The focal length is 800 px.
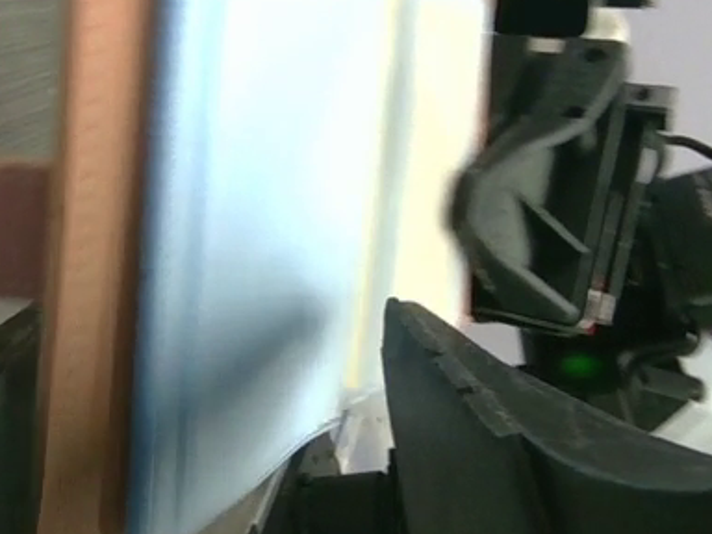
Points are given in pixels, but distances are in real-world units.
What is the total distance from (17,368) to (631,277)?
0.310 m

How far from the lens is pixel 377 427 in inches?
30.65

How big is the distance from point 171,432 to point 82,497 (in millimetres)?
16

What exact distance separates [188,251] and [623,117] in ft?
0.713

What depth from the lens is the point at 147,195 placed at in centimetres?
11.1

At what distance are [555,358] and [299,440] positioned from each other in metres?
0.251

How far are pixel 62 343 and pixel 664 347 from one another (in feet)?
1.074

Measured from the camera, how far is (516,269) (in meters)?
0.243

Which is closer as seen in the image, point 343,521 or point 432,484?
point 432,484

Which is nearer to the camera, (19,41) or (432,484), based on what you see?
(432,484)

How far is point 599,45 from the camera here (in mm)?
283

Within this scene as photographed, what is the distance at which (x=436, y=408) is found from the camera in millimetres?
116

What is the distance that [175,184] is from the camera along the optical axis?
0.113m

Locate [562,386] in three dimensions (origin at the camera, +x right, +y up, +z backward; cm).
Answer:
(9.2, -5.4, -38.4)

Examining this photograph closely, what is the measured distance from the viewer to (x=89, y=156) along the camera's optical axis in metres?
0.102

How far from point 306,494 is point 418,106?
17.28 inches

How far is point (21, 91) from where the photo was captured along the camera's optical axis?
13.84 inches

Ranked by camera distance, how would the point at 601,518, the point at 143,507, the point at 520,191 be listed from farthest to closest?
the point at 520,191 → the point at 143,507 → the point at 601,518

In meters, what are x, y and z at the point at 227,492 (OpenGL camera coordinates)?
(-0.022, -0.038, -0.135)

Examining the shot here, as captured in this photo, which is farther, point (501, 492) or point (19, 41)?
point (19, 41)

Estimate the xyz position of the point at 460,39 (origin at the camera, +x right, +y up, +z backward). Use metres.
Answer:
(0.025, 0.056, -0.198)

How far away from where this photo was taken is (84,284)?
0.106 meters

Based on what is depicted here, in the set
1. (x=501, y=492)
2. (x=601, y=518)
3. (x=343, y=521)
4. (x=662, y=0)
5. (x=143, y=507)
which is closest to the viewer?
(x=601, y=518)
